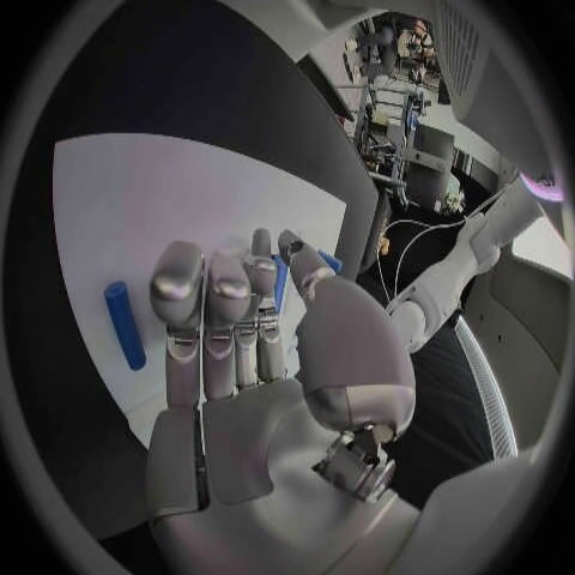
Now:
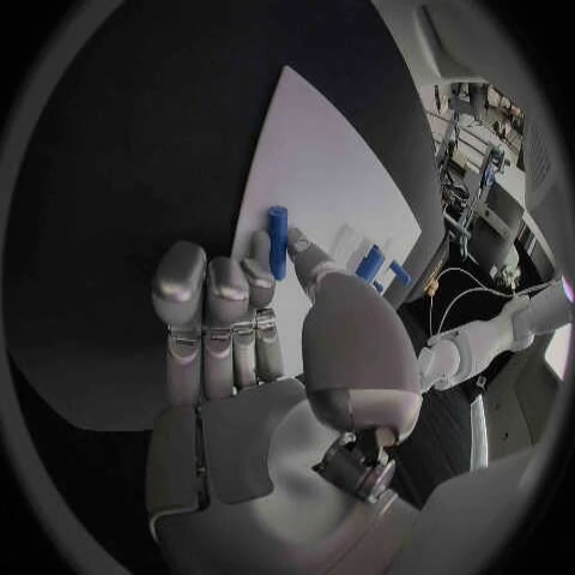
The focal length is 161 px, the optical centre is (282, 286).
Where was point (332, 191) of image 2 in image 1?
[173, 228]
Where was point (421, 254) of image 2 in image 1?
[357, 225]
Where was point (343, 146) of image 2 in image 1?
[165, 168]
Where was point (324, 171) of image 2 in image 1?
[149, 214]
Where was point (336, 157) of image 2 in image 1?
[159, 187]
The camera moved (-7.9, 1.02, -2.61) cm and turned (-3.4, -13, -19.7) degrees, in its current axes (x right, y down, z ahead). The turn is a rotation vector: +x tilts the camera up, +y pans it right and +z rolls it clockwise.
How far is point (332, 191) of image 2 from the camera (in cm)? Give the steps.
Match in image 1: (173, 228)
Lens distortion: too large to triangulate
Depth: about 12.7 cm
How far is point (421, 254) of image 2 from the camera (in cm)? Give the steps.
Match in image 1: (357, 225)
Lens distortion: too large to triangulate
Depth: about 38.0 cm
